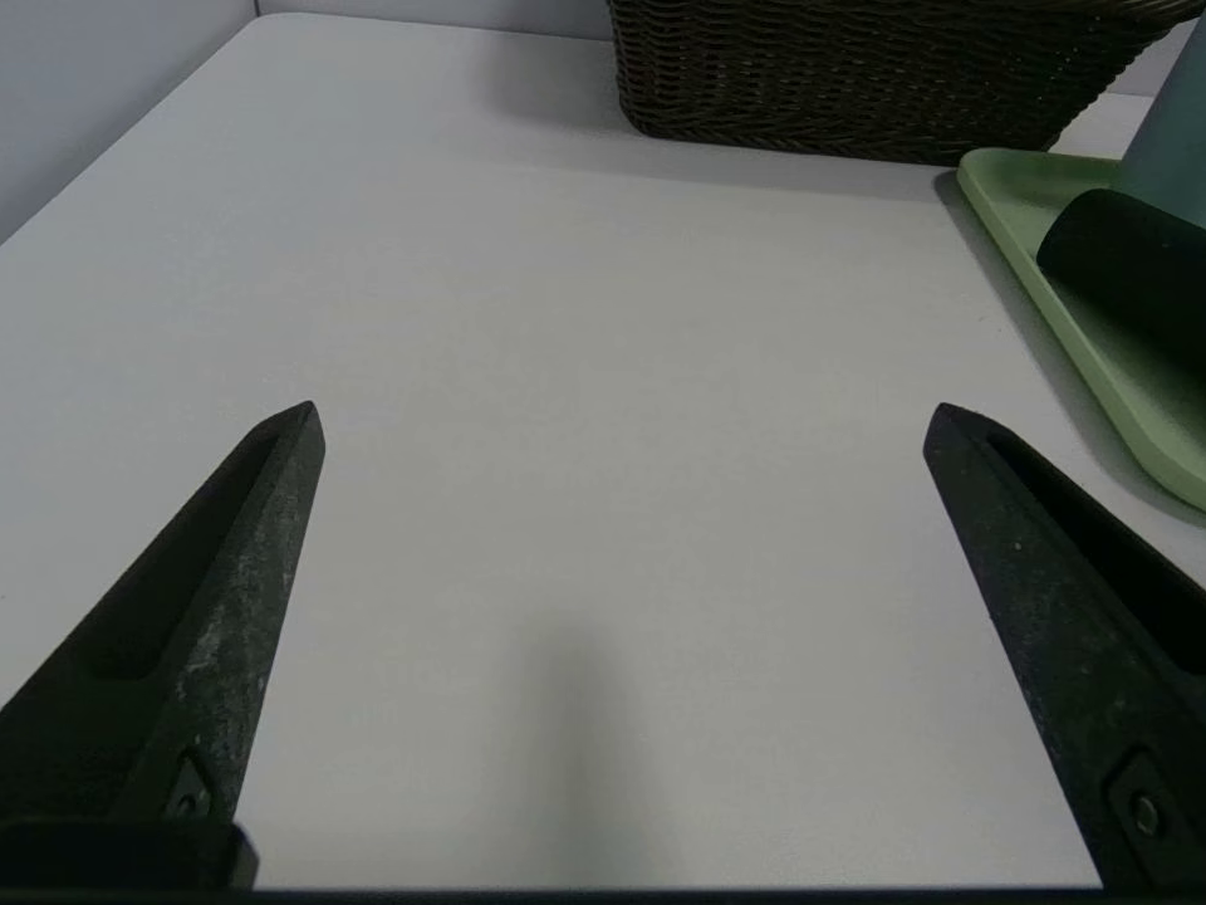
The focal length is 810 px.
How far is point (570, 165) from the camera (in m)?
0.412
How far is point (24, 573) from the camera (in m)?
0.217
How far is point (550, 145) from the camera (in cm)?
42.8
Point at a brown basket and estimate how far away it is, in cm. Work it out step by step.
Pixel: (891, 79)
Edge pixels: (618, 82), (1109, 82)
Span in the image = 1109 − 618 = 491 px
Real span ≈ 23.9 cm
Distance from the camera = focal length × real span ÷ span in the image = 810 × 23.9 ÷ 491 = 39.4 cm
